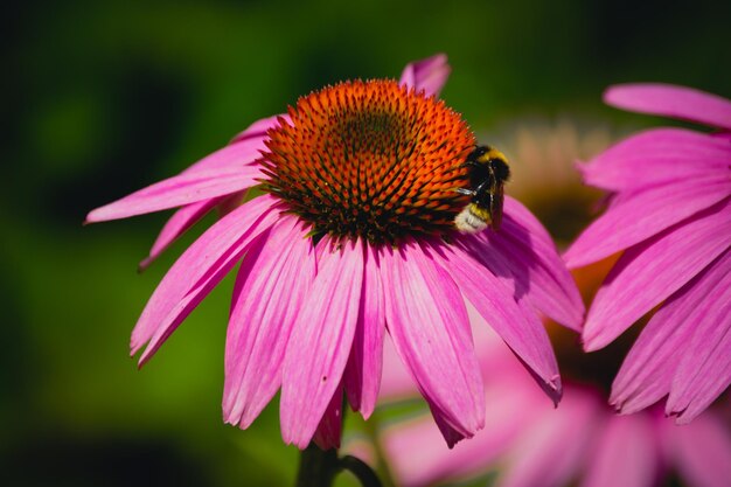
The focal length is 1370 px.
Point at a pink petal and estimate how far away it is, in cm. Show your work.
Location: (265, 319)
Edge pixels: (235, 424), (291, 218)
Apparent size = sqrt((291 - 235)^2 + (424 - 218)^2) = 213 px
Real size ≈ 3.4 cm
Depth = focal length * real size / apparent size = 1370 * 3.4 / 213 = 21.9 cm
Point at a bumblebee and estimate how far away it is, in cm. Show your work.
Location: (484, 190)
Edge pixels: (475, 232), (492, 147)
Apparent size = sqrt((492 - 475)^2 + (232 - 147)^2) = 87 px
Real size ≈ 1.5 cm
Depth = focal length * real size / apparent size = 1370 * 1.5 / 87 = 23.6 cm
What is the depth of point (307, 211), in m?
0.24
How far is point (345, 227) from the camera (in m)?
0.24
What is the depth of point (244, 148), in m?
0.26
